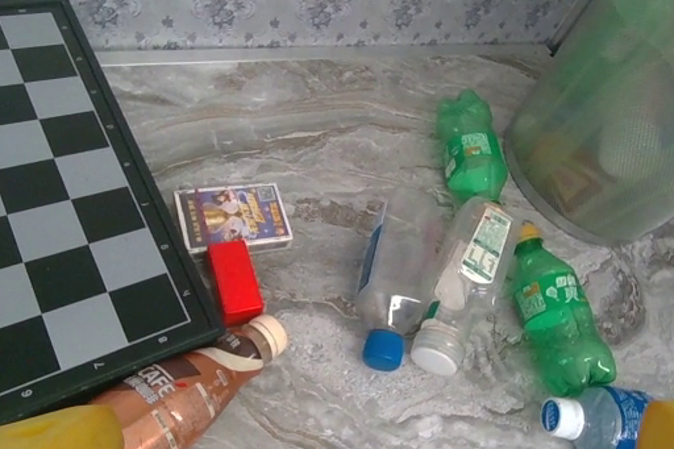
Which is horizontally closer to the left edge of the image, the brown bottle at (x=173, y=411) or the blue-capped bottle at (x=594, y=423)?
the brown bottle
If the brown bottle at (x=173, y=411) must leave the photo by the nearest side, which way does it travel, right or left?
left
